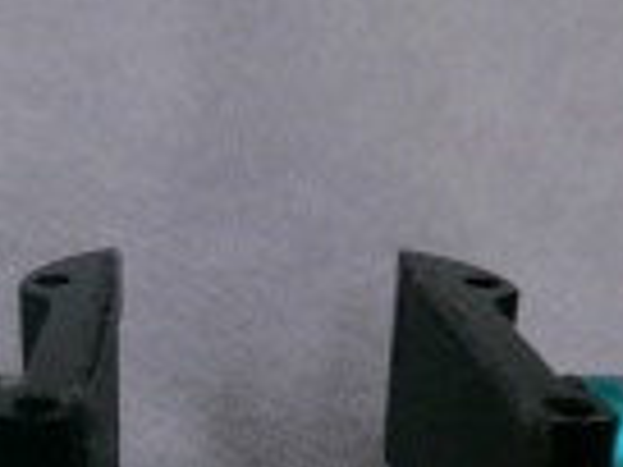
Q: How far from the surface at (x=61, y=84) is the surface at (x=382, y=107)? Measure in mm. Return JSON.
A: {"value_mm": 50}
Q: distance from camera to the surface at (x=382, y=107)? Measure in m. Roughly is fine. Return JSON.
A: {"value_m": 0.16}
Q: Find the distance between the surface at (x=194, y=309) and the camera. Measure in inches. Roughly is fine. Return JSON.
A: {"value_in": 5}
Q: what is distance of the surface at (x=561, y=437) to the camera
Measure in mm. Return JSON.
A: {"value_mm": 74}
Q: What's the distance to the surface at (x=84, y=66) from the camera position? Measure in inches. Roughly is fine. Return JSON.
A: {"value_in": 6}
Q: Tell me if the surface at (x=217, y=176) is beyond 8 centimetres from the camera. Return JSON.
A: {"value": true}
